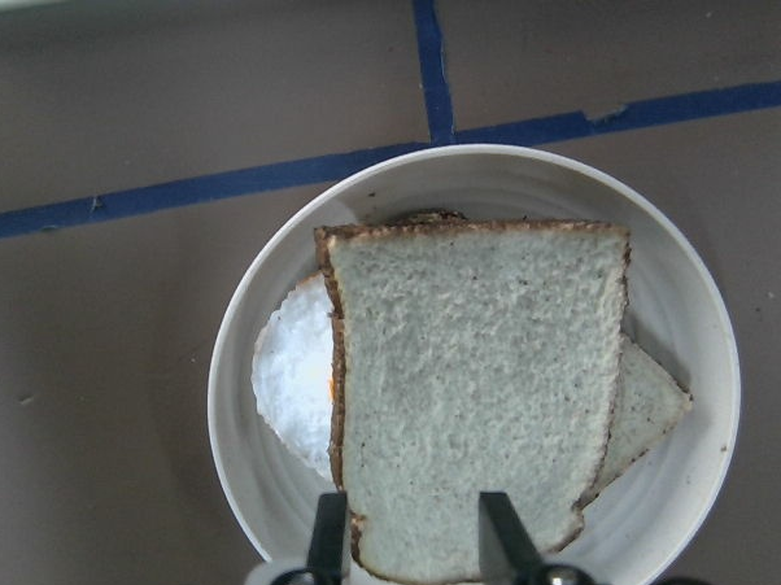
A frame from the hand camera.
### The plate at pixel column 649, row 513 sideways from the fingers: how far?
10 centimetres right

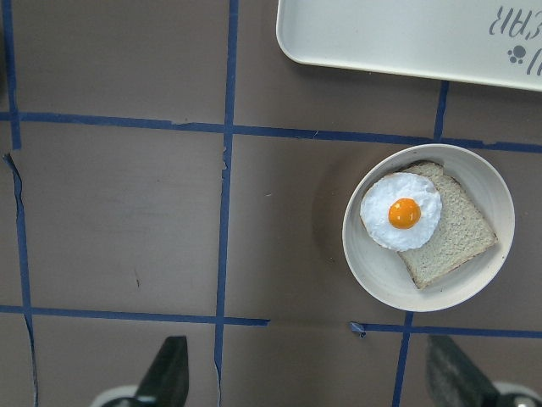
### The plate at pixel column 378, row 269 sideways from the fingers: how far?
12 centimetres right

